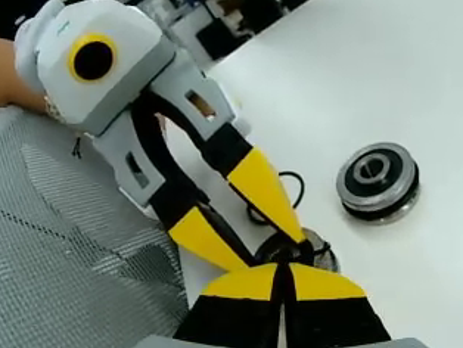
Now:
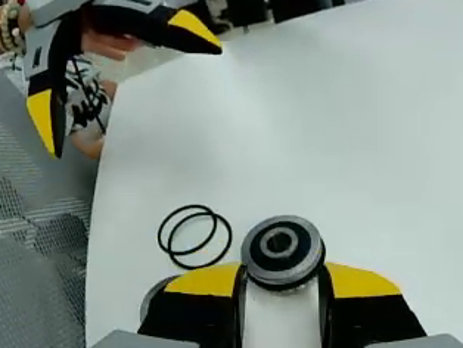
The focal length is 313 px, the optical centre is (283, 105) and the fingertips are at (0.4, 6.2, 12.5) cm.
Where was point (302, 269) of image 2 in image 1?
[400, 189]
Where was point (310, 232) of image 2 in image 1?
[400, 154]
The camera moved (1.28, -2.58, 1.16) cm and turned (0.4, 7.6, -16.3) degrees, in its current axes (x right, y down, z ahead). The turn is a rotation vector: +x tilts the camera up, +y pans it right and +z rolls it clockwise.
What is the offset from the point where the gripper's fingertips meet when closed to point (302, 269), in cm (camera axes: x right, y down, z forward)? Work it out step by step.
Match in image 1: (400, 189)
Lens distortion: too large to triangulate
Depth by eye ≈ 13.2 cm
Right of the camera ≈ 0.9 cm
Down from the camera ≈ 7.7 cm
From the fingertips = (right, down, depth) - fingertips = (0.9, 7.7, 13.2) - (0.4, 6.2, 12.5) = (0.5, 1.5, 0.7) cm
Between the fingers? maybe
